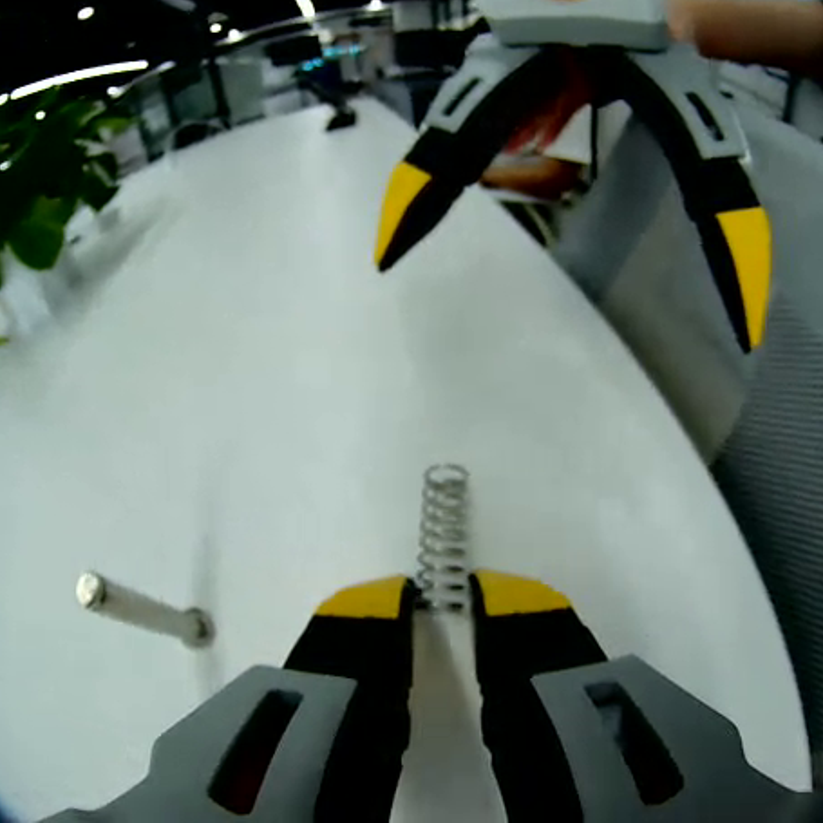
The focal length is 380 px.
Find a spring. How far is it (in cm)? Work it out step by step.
Position in the image: (445, 516)
Edges: (418, 538), (469, 538)
Span in pixels = 469 - 418 = 51 px
Real span ~ 1.7 cm
Depth = focal length * real span / span in pixels = 380 * 1.7 / 51 = 12.7 cm
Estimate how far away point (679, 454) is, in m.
0.14
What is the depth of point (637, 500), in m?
0.13
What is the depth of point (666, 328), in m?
0.18
